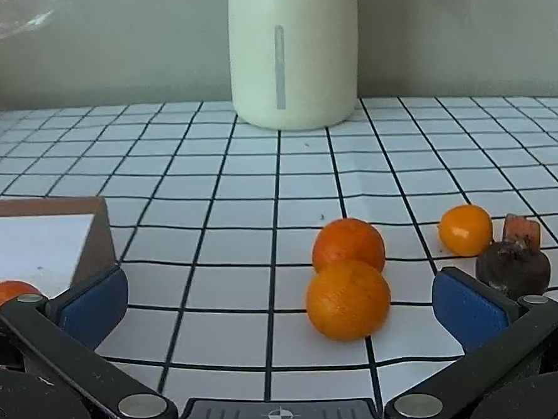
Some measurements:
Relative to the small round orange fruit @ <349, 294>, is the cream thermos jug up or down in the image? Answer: up
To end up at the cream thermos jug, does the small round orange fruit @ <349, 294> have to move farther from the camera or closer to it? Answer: farther
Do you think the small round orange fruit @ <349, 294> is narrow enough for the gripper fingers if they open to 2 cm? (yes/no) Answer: no
